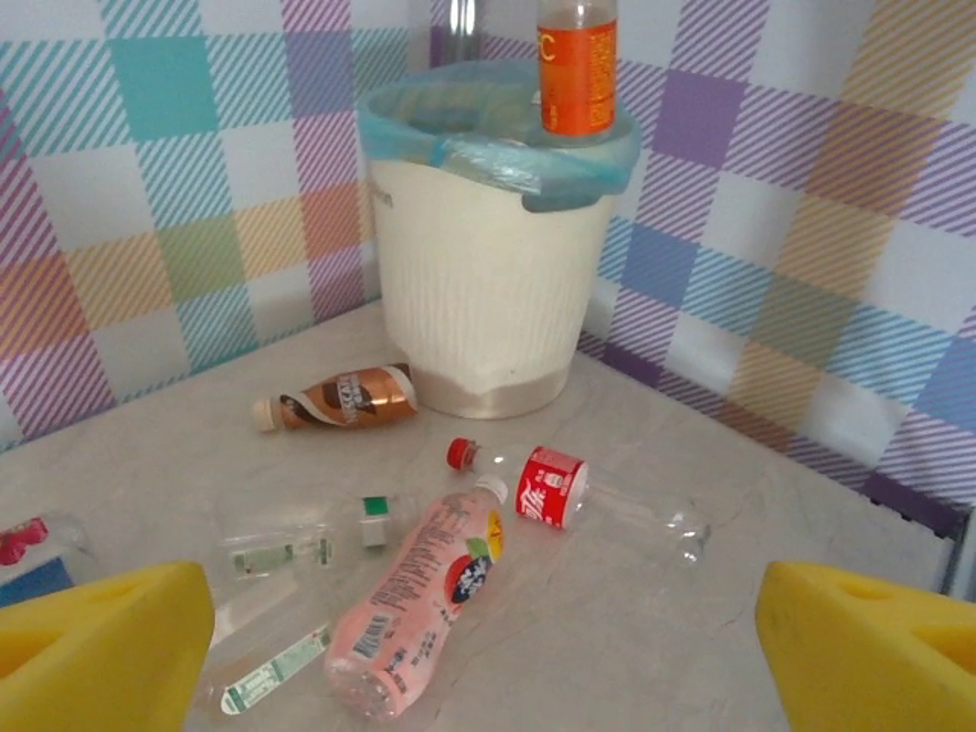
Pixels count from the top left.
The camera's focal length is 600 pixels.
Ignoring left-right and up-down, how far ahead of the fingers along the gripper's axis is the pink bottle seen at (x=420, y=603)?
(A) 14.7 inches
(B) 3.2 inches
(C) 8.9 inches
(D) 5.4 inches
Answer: (C)
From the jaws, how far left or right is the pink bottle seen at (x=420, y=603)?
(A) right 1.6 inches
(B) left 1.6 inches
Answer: (B)
